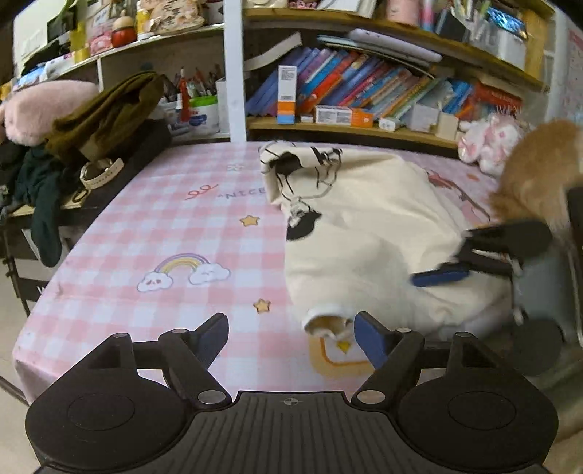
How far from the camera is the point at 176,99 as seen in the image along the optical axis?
2.223ft

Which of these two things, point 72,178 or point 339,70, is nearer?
point 72,178

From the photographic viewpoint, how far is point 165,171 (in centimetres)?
48.6

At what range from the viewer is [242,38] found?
1.479 ft

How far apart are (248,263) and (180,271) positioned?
0.075 metres

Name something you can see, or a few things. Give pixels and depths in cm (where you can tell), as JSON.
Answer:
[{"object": "cream sweatshirt", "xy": [368, 219]}, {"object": "pink checked tablecloth", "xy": [164, 226], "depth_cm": 34.1}, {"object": "fuzzy orange sleeve", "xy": [536, 168]}]

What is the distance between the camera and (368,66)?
1.828ft

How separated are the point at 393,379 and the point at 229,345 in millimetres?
172

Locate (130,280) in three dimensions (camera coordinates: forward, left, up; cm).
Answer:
(26.3, 18.0, -3.3)

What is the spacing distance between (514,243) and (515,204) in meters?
0.314

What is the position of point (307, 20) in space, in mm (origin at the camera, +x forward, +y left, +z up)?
(476, -35, 551)

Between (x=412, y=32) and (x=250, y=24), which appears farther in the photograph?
(x=250, y=24)

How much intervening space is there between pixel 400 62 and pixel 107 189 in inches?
28.38

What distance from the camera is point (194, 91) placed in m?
0.652

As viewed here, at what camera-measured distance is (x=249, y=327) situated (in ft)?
0.745

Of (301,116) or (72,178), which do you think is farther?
(301,116)

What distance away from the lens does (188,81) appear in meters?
0.663

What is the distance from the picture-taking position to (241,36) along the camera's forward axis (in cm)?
44.1
